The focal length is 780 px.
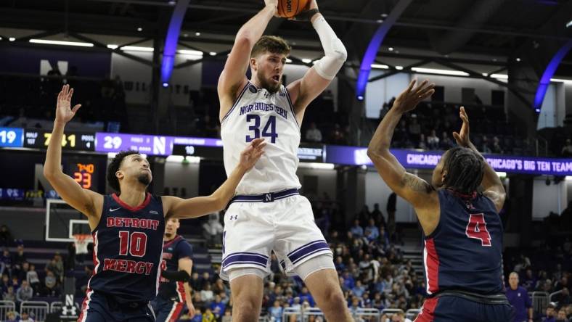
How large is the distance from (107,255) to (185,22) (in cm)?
2888

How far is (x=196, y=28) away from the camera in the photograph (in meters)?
34.1

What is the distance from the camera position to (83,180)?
19.2 meters

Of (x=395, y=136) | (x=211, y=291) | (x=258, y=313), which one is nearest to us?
(x=258, y=313)

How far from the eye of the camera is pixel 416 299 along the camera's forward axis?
23688 millimetres

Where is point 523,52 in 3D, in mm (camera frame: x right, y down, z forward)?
(10869, -4961, 35750)

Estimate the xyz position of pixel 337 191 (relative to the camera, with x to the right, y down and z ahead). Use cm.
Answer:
(245, 146, 3694)

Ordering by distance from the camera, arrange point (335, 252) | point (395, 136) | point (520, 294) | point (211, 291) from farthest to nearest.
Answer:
point (395, 136) > point (335, 252) > point (211, 291) > point (520, 294)

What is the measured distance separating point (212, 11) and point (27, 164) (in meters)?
10.7

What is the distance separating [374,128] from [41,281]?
1601cm

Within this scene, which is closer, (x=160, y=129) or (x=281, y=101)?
(x=281, y=101)

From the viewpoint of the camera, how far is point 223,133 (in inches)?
262

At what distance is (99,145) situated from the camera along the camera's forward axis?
2708 centimetres

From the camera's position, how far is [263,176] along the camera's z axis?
21.0ft

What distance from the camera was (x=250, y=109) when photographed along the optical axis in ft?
21.5

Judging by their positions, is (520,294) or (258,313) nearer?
(258,313)

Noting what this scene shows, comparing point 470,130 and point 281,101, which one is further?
point 470,130

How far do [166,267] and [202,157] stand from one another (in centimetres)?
1896

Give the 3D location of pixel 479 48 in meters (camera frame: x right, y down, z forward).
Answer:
(9.36, -5.46, 37.84)

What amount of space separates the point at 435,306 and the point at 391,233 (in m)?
28.7

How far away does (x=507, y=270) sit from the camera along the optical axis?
32688 millimetres

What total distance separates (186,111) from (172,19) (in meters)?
7.80

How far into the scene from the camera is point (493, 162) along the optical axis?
31.1 meters
